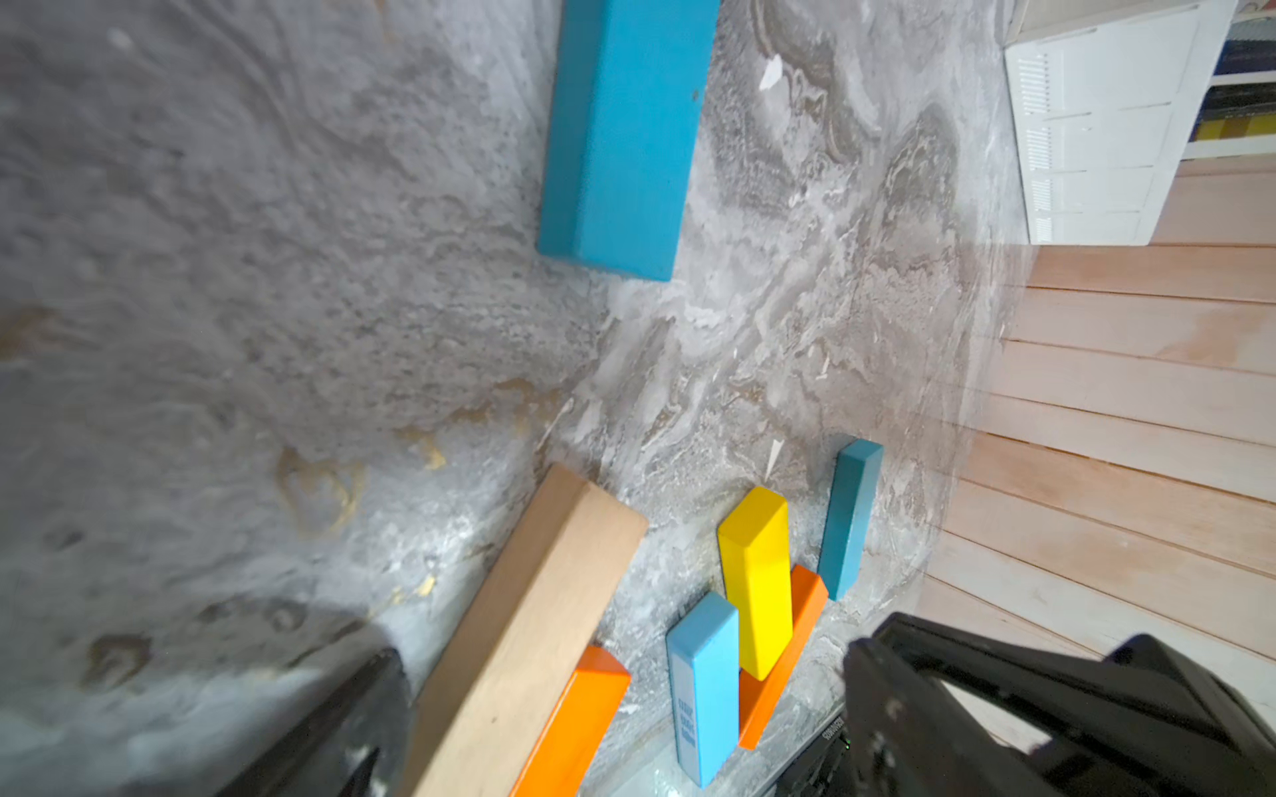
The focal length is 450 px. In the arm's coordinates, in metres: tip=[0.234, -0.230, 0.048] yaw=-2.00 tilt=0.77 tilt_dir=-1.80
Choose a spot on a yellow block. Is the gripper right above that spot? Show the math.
Yellow block: pixel (751, 532)
Going straight down, the gripper lands at: (568, 607)
Error right in the image ≈ 0.087 m
Error up in the image ≈ -0.021 m (as if seen from straight overhead; perspective puts the point's pixel above the landing spot)
Image right, in the arm's axes = (cos(yaw), sin(yaw)) = (cos(-2.00), sin(-2.00)) = (-0.416, -0.909)
Image up, in the arm's axes = (-sin(yaw), cos(yaw)) = (0.909, -0.416)
Move = error right * image right + error up * image up = 0.087 * (-0.416, -0.909) + (-0.021) * (0.909, -0.416) = (-0.055, -0.070) m
Target = tip + move = (0.234, -0.230) + (-0.055, -0.070) = (0.179, -0.300) m
Distance to move = sqrt((-0.055)^2 + (-0.070)^2) = 0.089 m
Lined up (within 0.02 m)? 0.089 >= 0.02, so no
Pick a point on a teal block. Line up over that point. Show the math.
Teal block: pixel (857, 474)
Going straight down, the gripper lands at: (568, 607)
Error right in the image ≈ 0.193 m
Error up in the image ≈ -0.034 m (as if seen from straight overhead; perspective puts the point's pixel above the landing spot)
Image right, in the arm's axes = (cos(yaw), sin(yaw)) = (cos(-2.00), sin(-2.00)) = (-0.416, -0.909)
Image up, in the arm's axes = (-sin(yaw), cos(yaw)) = (0.909, -0.416)
Move = error right * image right + error up * image up = 0.193 * (-0.416, -0.909) + (-0.034) * (0.909, -0.416) = (-0.111, -0.161) m
Target = tip + move = (0.234, -0.230) + (-0.111, -0.161) = (0.123, -0.391) m
Distance to move = sqrt((-0.111)^2 + (-0.161)^2) = 0.196 m
Lined up to begin with (within 0.02 m)? 0.196 >= 0.02, so no
